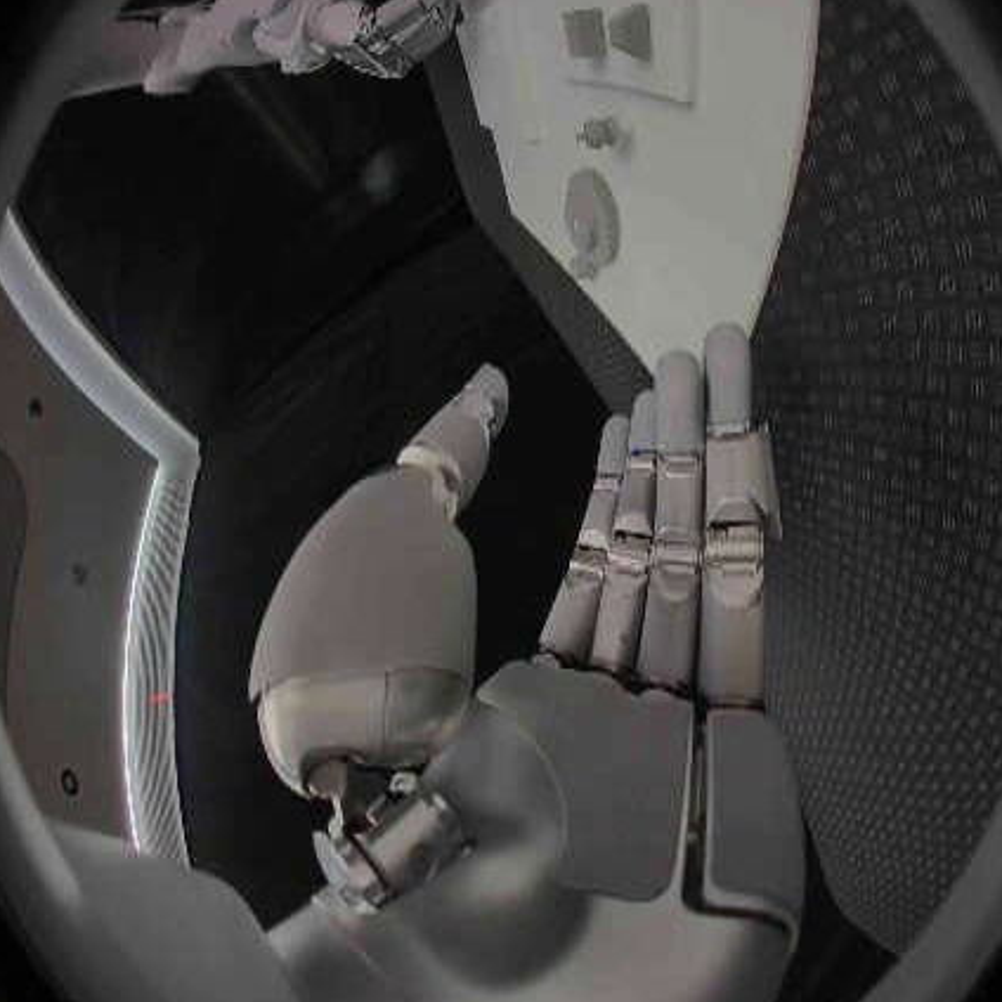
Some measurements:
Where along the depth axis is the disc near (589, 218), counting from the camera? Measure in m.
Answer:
It's 0.190 m away.
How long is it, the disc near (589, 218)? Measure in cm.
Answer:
7.3 cm end to end.
